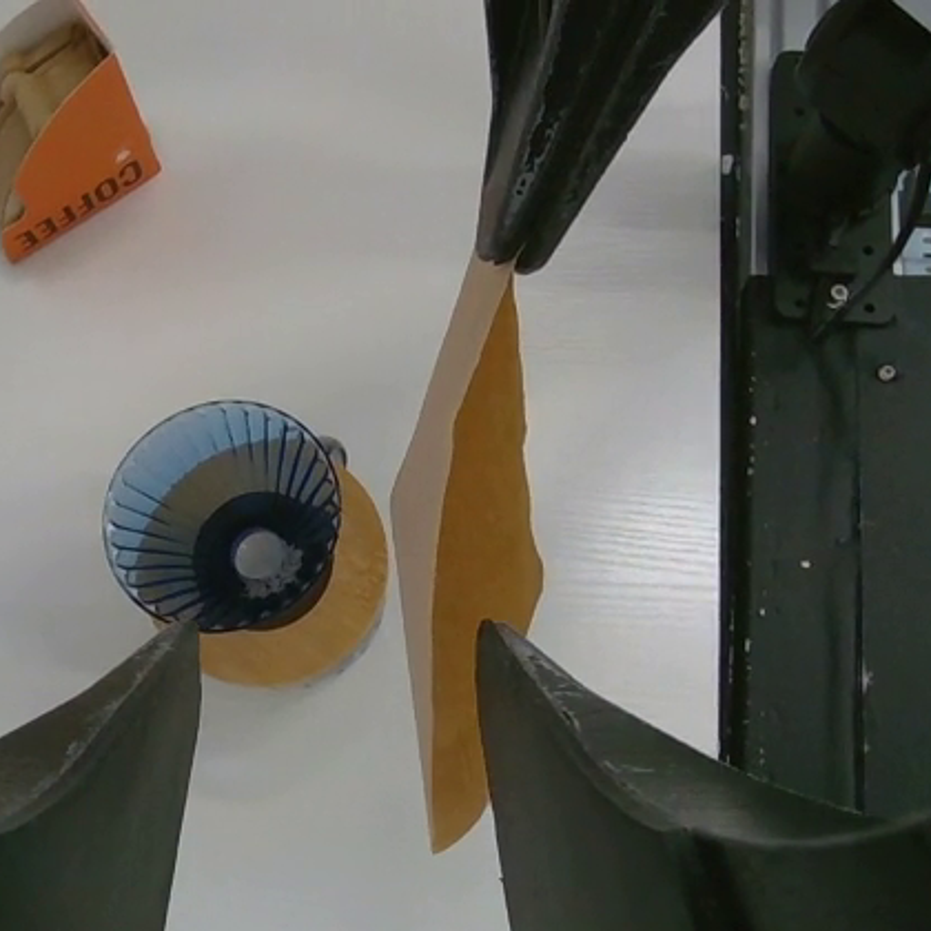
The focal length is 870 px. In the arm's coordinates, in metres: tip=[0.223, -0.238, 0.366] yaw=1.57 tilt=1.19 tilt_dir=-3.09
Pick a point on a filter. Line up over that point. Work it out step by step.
Filter: at (222, 499)
Spot straight below the gripper: (423, 756)
Gap right in the image ≈ -0.080 m
Gap up in the image ≈ 0.106 m
Image right, in the arm's axes = (cos(yaw), sin(yaw)) = (cos(1.57), sin(1.57)) = (0.001, 1.000)
Image up, in the arm's axes = (-sin(yaw), cos(yaw)) = (-1.000, 0.001)
Move = gap right * image right + gap up * image up = -0.080 * (0.001, 1.000) + 0.106 * (-1.000, 0.001) = (-0.106, -0.080) m
New position = tip + move = (0.223, -0.238) + (-0.106, -0.080) = (0.117, -0.318) m
Length of the move = sqrt((-0.106)^2 + (-0.080)^2) = 0.133 m
Already lined up (within 0.02 m)? 0.133 >= 0.02, so no
